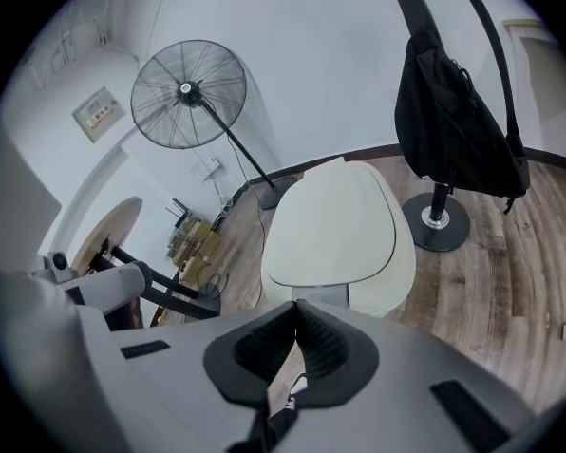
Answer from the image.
The range from the camera to pixel (368, 273) is 13 centimeters.
From the viewpoint of this photo, pixel (379, 153) is 82 centimeters away.
Along the camera's viewing axis, pixel (296, 269) is 18 centimeters out.
The distance separating pixel (373, 222) and pixel (368, 273) is roughly 7 centimeters.
The distance from the camera to pixel (330, 295) is 14 centimeters.
The 3D distance between pixel (379, 153) and pixel (296, 269) comes to 107 centimeters.
Along the camera's viewing axis, pixel (224, 127) is 89 centimeters out.
